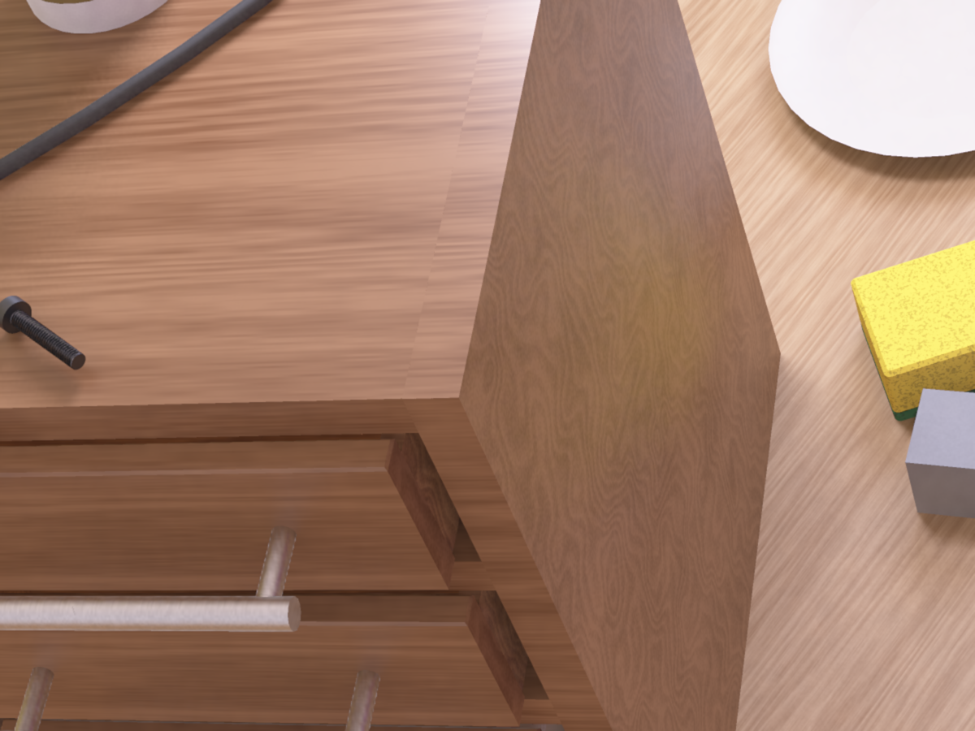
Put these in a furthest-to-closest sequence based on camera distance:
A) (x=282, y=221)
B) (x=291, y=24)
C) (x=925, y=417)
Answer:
(x=925, y=417) > (x=291, y=24) > (x=282, y=221)

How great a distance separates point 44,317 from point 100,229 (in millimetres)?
38

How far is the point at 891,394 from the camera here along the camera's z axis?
116.8 centimetres

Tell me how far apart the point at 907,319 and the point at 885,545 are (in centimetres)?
10.5

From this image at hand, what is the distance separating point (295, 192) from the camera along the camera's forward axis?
833 mm

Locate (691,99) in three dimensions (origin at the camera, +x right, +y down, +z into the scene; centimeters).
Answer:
(8.4, -11.0, 106.3)

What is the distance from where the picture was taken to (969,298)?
1.169 metres

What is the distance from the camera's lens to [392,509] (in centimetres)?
79.9

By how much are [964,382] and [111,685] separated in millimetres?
440

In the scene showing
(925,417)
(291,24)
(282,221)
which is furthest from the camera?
(925,417)

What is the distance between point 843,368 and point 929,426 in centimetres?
8.9

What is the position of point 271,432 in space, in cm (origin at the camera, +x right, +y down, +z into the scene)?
(-6.7, 2.1, 79.6)

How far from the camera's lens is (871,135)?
1.273 metres

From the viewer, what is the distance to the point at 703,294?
1.073 metres

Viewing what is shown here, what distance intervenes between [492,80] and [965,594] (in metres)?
0.398

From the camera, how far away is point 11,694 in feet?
3.106

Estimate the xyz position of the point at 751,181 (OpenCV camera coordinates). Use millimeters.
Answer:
(132, -92, 1296)

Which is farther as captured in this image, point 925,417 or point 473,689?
point 925,417

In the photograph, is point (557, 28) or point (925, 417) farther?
point (925, 417)

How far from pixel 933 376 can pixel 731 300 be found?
4.20 inches

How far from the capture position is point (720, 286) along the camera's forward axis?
1104 mm

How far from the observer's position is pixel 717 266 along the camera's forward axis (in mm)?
1099
